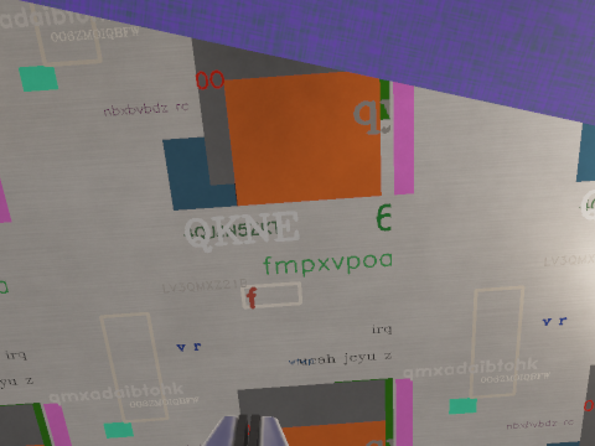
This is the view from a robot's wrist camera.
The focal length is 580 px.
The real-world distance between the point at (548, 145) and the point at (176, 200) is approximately 8.4 inches.
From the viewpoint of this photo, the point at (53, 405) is 15.1 inches away.
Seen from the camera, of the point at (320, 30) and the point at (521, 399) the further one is the point at (521, 399).
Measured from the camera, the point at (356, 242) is 13.5 inches away.
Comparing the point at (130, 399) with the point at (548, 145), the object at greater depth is the point at (130, 399).
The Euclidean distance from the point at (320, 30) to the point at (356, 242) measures 4.8 inches.
